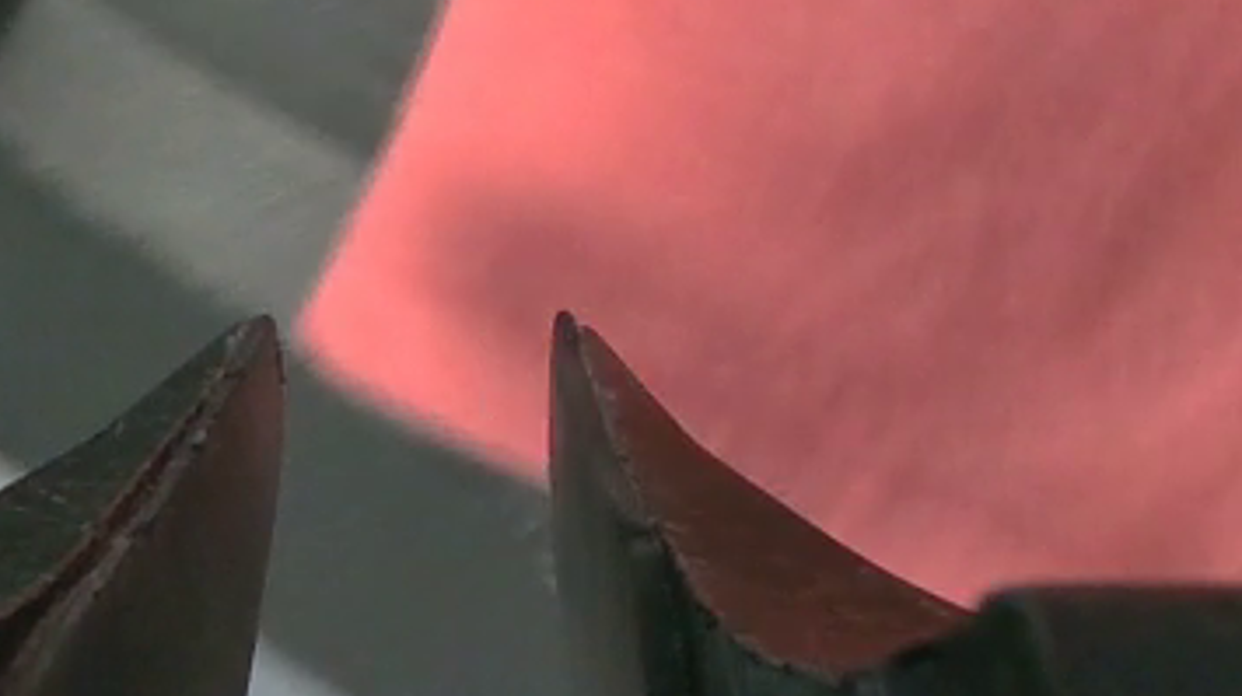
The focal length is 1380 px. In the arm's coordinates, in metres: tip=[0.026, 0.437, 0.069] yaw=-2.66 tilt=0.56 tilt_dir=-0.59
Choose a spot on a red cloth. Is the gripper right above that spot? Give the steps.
Red cloth: at (995, 54)
Where the gripper would land: (511, 214)
Offset right in the picture ≈ 0.059 m
Offset up in the picture ≈ 0.024 m
Picture right, in the arm's axes = (cos(yaw), sin(yaw)) = (cos(-2.66), sin(-2.66)) = (-0.886, -0.463)
Picture up, in the arm's axes = (-sin(yaw), cos(yaw)) = (0.463, -0.886)
Move = offset right × picture right + offset up × picture up = 0.059 × (-0.886, -0.463) + 0.024 × (0.463, -0.886) = (-0.041, -0.049) m
Target = tip + move = (0.026, 0.437) + (-0.041, -0.049) = (-0.015, 0.388) m
Distance to move = √((-0.041)² + (-0.049)²) = 0.064 m
Lined up (within 0.02 m)? 0.064 ≥ 0.02, so no
